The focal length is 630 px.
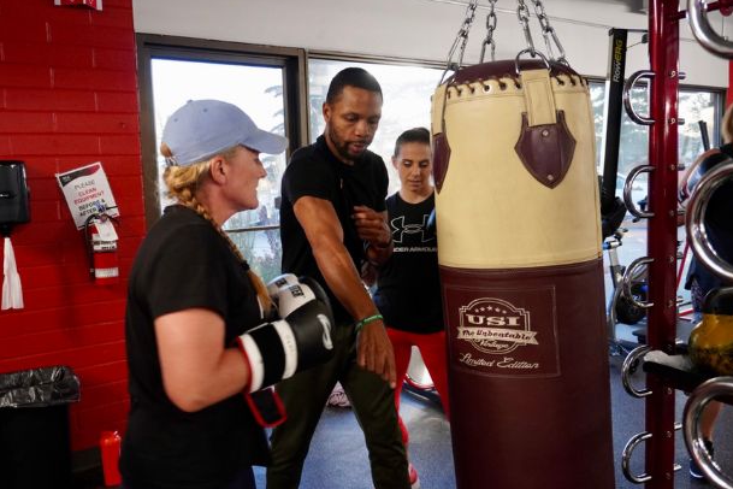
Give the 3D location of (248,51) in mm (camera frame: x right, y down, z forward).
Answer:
(-726, -1187, 3864)

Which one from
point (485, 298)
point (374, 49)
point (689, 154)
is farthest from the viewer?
point (689, 154)

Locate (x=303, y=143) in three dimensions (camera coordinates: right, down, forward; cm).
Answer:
(-41, -66, 415)

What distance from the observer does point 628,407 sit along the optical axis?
11.7 ft

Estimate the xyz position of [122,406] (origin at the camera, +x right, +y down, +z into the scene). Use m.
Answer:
(-1.19, 0.79, 3.05)

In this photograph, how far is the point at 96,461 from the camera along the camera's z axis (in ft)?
9.79

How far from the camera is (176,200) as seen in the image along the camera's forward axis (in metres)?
1.34

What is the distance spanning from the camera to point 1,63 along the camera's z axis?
2640 mm

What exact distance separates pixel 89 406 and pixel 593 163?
250cm

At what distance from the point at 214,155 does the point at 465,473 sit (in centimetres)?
109

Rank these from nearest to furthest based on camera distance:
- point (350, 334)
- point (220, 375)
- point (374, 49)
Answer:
1. point (220, 375)
2. point (350, 334)
3. point (374, 49)

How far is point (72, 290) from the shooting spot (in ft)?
9.38

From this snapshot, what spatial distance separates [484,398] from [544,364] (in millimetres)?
180

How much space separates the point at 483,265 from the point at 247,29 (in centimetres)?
285

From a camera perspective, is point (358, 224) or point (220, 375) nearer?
point (220, 375)

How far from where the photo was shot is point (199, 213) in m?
1.27

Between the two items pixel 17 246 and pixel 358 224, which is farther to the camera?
pixel 17 246

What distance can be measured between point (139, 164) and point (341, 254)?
1.56 m

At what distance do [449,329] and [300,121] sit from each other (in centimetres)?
278

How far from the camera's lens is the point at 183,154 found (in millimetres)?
1308

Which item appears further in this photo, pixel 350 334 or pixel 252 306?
pixel 350 334

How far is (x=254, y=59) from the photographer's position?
3980 millimetres

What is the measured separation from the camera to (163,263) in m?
1.16
